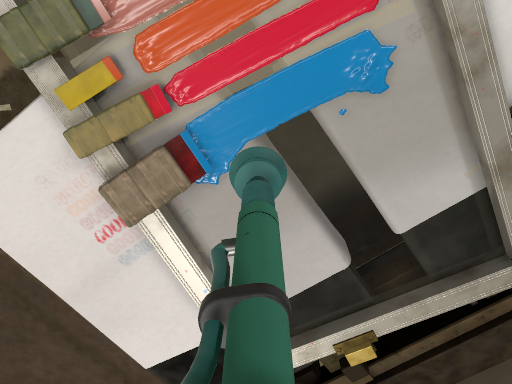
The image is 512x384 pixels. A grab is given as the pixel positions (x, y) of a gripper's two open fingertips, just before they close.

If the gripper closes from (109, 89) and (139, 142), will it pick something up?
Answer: Yes

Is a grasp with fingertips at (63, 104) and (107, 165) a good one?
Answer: Yes

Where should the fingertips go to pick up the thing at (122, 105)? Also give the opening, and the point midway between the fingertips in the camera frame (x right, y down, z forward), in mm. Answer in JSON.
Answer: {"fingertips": [[109, 93], [136, 139]], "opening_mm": 57, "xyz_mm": [-147, -83, 452]}

